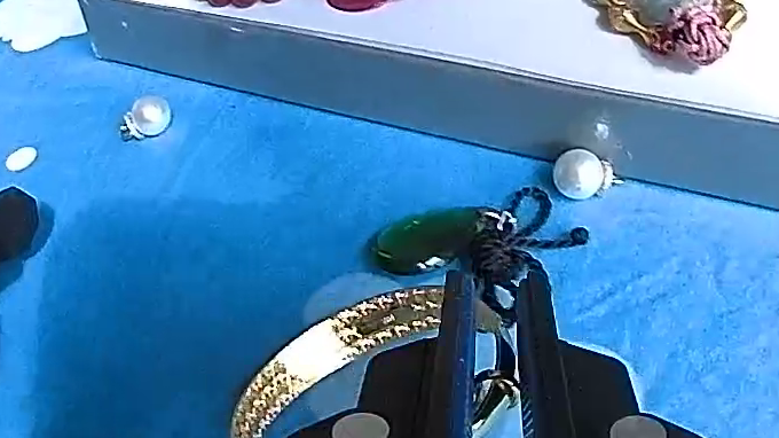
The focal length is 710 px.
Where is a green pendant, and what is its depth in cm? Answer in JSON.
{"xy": [422, 242], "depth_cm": 17.8}
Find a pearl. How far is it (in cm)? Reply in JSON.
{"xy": [581, 174], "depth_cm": 18.9}
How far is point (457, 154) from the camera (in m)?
0.210
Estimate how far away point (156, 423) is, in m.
0.140
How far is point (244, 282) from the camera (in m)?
0.174
